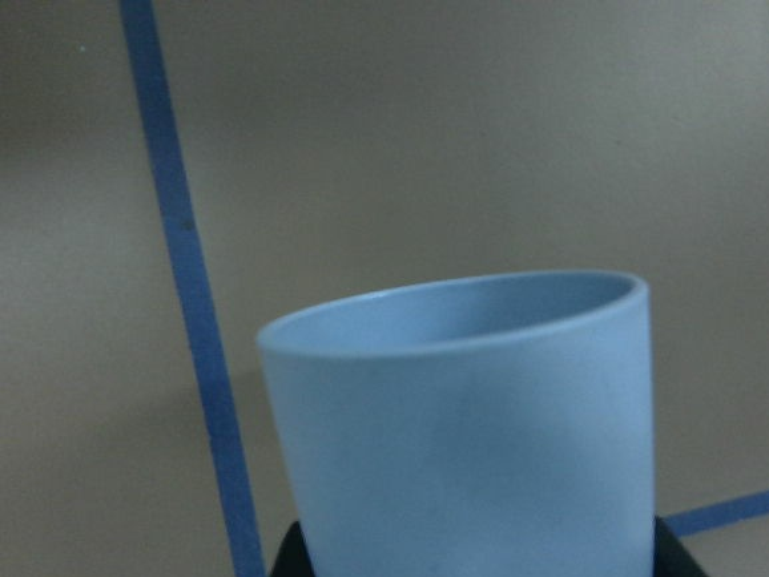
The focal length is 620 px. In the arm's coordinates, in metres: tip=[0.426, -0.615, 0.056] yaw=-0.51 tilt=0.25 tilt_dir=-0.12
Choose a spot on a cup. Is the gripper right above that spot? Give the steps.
Cup: at (466, 419)
Going straight down, the gripper lands at: (474, 543)
Gap right in the picture ≈ -0.018 m
Gap up in the picture ≈ 0.043 m
Picture right, in the arm's axes = (cos(yaw), sin(yaw)) = (cos(-0.51), sin(-0.51)) = (0.873, -0.488)
Picture up, in the arm's axes = (-sin(yaw), cos(yaw)) = (0.488, 0.873)
Move = gap right × picture right + gap up × picture up = -0.018 × (0.873, -0.488) + 0.043 × (0.488, 0.873) = (0.005, 0.046) m
Target = tip + move = (0.426, -0.615) + (0.005, 0.046) = (0.431, -0.569) m
Length of the move = √(0.005² + 0.046²) = 0.046 m
Lined up (within 0.02 m)? 0.046 ≥ 0.02, so no
